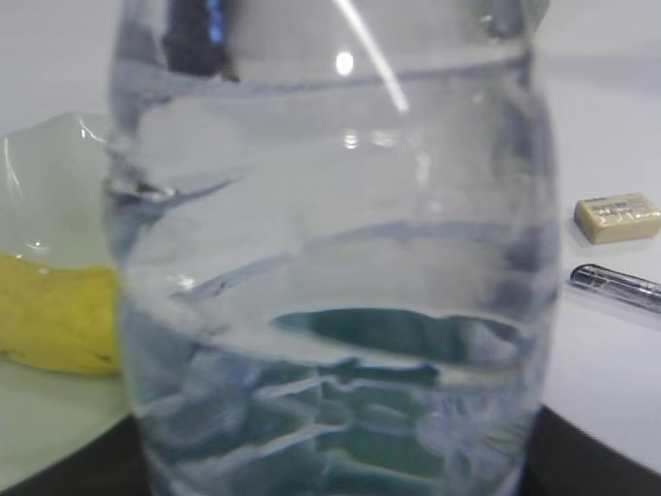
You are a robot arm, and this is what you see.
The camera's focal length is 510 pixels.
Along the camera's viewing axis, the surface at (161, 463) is 7 cm out.
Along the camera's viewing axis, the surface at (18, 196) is 25 cm out.
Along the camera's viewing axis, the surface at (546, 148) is 31 cm out.
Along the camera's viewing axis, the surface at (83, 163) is 26 cm out.
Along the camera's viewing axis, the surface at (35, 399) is 20 cm out.
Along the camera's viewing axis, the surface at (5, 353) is 20 cm out.
